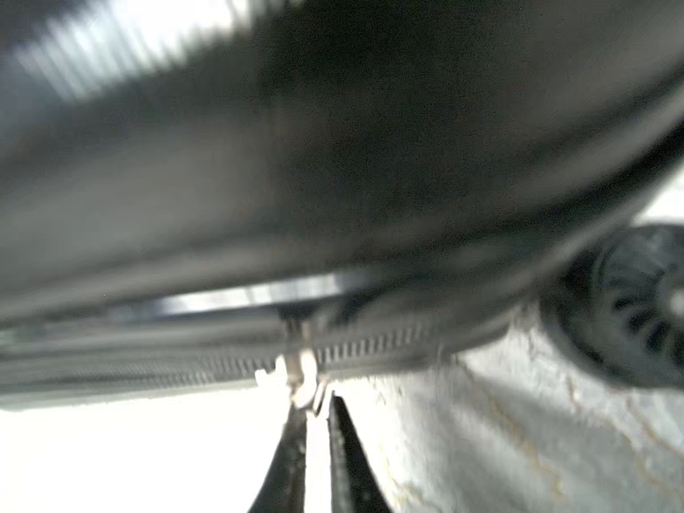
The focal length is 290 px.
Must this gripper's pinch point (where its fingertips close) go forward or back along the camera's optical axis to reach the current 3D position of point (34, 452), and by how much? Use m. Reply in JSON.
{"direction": "forward", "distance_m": 0.089}

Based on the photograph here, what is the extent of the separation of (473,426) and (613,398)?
54 millimetres

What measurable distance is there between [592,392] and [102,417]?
0.28 m

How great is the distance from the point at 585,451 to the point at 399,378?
2.87 inches

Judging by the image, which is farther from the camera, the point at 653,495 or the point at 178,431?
the point at 178,431

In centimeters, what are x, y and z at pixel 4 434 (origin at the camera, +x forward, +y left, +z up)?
(19.8, 25.2, -12.4)

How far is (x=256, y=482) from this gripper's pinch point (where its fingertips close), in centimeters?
8.2

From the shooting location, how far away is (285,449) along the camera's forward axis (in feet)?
0.22

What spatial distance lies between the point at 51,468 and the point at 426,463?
9.23 inches

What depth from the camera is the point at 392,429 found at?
0.14m

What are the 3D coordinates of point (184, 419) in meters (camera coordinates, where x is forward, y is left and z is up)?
(0.168, 0.095, -0.092)

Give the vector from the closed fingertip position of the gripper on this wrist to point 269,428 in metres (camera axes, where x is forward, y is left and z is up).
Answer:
(0.058, 0.034, -0.037)

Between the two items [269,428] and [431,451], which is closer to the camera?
[431,451]

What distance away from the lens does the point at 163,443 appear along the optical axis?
164 mm

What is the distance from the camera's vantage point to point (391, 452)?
0.441 feet

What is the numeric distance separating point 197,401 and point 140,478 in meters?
0.05

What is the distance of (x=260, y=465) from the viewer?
0.478ft

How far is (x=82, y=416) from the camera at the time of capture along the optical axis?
7.41 inches

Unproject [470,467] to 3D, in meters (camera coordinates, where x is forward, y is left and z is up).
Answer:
(0.124, -0.053, -0.082)

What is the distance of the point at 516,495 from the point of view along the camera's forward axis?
0.12 m

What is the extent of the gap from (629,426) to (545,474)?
0.04 m

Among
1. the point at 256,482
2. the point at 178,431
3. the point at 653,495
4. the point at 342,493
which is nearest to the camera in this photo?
the point at 342,493

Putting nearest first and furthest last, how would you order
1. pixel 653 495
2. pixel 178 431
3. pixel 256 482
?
pixel 653 495 < pixel 256 482 < pixel 178 431

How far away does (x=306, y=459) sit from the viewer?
69 millimetres

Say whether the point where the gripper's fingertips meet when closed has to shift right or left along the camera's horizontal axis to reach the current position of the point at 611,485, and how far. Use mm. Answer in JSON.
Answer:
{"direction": "right", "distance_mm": 103}

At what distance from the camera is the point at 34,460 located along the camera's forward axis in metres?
0.18
